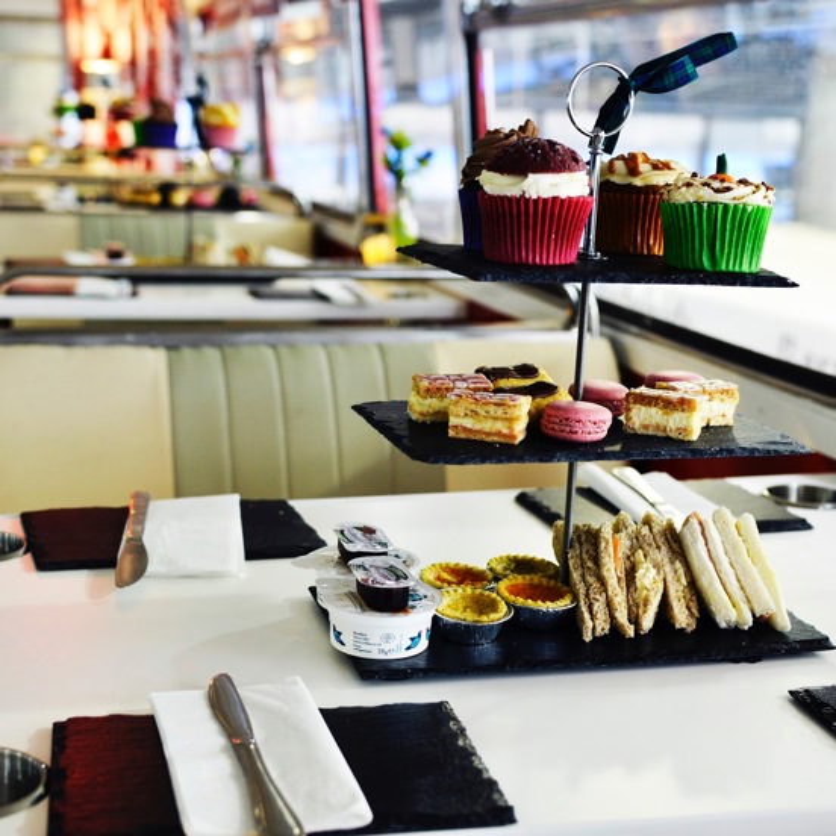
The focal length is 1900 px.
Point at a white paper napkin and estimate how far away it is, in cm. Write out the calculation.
Position in the image: (280, 753)
Endpoints: (161, 736), (358, 785)
Size in pixels = √((358 - 161)² + (785 - 736)²) = 203 px
Real size ≈ 10.3 cm
Depth = focal length × real size / size in pixels = 1900 × 10.3 / 203 = 96.4 cm
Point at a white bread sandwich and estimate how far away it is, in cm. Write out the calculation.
Position in the image: (764, 570)
Endpoints: (742, 514), (786, 632)
Size in pixels = √((786 - 742)² + (632 - 514)²) = 126 px
Real size ≈ 7.7 cm
Depth = focal length × real size / size in pixels = 1900 × 7.7 / 126 = 116.1 cm
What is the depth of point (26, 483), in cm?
171.0
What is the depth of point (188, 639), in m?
1.131
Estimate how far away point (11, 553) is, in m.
1.283
